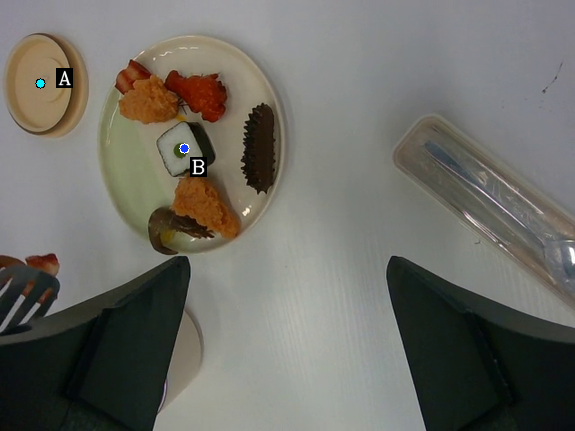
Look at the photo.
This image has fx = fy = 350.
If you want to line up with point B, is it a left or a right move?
Left.
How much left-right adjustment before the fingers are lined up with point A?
0.280 m left.
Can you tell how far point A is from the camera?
0.393 m.
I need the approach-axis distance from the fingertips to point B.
0.174 m.
